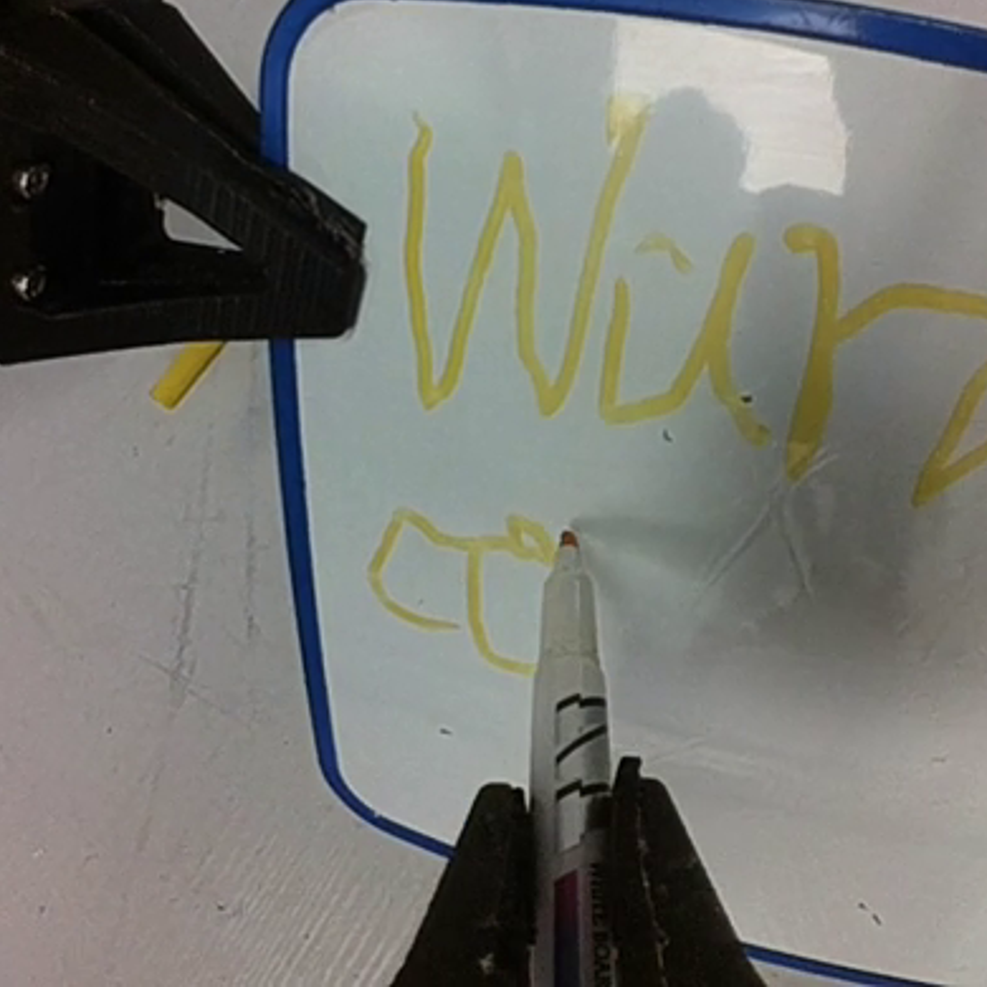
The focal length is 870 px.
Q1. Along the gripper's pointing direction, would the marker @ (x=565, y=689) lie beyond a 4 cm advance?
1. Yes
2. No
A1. 2. No

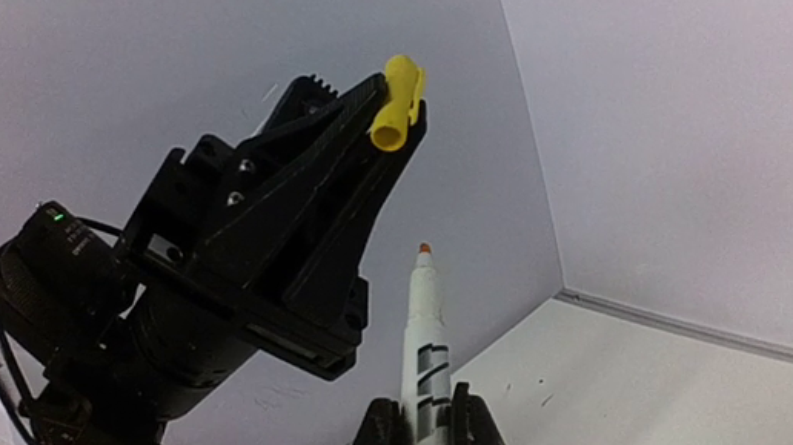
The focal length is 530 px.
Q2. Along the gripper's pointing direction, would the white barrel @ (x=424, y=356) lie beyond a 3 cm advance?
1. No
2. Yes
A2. 1. No

